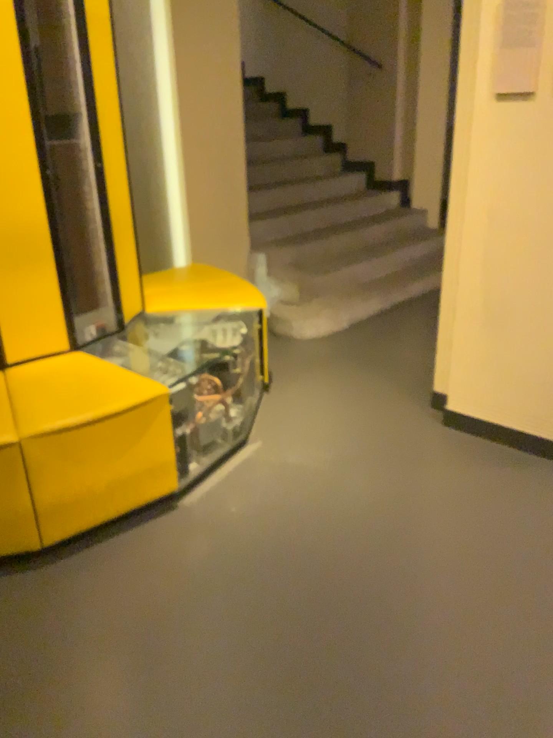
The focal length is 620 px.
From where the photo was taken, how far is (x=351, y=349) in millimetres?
3787

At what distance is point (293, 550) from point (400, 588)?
379 millimetres

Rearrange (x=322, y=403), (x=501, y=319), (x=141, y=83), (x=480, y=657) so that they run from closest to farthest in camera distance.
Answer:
(x=480, y=657) → (x=501, y=319) → (x=322, y=403) → (x=141, y=83)

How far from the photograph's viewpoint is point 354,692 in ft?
5.21

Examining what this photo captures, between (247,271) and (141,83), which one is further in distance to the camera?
(247,271)

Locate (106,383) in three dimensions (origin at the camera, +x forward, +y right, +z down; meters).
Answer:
(2.19, -0.60, 0.08)

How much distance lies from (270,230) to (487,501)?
120 inches

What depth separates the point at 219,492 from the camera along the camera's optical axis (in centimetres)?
244

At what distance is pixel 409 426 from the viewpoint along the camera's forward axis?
2.88 metres

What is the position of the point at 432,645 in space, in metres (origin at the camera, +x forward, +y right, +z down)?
(1.72, 0.43, 0.79)

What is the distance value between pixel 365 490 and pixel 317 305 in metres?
1.99

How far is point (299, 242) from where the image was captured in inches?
189

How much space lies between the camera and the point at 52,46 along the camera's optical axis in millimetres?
2232

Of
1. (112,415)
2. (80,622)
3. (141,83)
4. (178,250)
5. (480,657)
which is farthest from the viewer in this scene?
(178,250)

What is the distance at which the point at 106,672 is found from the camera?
5.46ft

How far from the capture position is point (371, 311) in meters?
4.34

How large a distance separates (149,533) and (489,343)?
61.5 inches

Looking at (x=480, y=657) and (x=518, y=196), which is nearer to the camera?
(x=480, y=657)

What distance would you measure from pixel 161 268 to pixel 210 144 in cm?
83

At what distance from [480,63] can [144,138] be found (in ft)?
7.07

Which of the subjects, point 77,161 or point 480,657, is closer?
point 480,657

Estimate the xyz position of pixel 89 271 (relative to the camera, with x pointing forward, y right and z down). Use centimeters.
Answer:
(256, -76, -37)

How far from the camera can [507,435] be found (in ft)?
8.72
